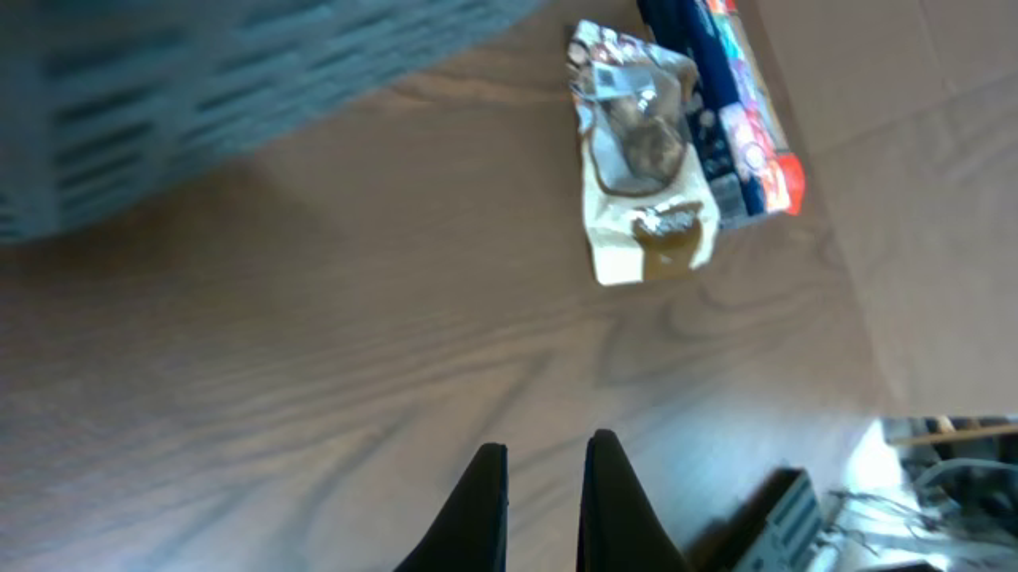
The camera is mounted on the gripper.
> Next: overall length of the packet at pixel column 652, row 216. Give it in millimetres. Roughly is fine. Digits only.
213
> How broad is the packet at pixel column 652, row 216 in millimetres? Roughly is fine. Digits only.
89
